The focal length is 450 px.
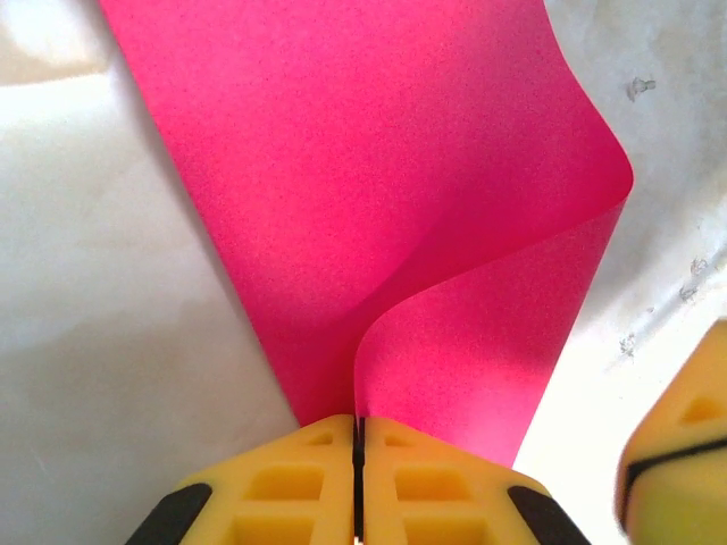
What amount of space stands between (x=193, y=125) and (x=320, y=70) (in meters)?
0.03

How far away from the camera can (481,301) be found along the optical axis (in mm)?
108

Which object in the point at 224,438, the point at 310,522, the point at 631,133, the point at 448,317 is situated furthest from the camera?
the point at 631,133

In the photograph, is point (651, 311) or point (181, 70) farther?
point (651, 311)

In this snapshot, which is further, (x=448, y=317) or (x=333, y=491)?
(x=448, y=317)

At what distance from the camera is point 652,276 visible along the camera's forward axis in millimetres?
145

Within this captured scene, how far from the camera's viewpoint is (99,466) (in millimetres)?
73

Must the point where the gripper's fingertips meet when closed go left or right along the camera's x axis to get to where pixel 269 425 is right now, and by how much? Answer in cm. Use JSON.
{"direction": "left", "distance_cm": 1.8}

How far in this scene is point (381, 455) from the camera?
0.238 ft

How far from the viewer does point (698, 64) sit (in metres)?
0.14

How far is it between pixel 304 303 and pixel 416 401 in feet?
0.12

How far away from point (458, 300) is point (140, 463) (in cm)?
7.2

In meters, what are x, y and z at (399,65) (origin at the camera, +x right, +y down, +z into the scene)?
(0.009, -0.042, 0.089)

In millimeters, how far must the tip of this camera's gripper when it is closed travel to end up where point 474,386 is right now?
33

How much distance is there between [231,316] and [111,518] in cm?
3.9

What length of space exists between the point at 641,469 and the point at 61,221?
0.296 feet

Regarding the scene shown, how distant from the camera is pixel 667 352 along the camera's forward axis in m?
0.15

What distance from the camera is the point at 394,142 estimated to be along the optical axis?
91mm

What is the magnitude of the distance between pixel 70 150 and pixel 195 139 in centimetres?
1.8

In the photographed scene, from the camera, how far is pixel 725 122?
0.509 ft

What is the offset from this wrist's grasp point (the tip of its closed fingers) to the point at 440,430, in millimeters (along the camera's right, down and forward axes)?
(19, 3, 12)

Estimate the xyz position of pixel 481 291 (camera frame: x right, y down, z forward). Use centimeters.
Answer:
(3.0, 0.4, 10.7)

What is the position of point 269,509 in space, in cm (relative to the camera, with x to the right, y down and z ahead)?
(-1.1, 3.1, 5.9)

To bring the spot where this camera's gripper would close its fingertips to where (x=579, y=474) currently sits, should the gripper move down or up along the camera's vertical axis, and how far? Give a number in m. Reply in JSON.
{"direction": "down", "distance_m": 0.028}

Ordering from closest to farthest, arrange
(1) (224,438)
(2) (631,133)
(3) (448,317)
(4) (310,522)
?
(4) (310,522) < (1) (224,438) < (3) (448,317) < (2) (631,133)

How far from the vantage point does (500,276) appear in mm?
110

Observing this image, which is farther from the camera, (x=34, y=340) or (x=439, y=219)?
(x=439, y=219)
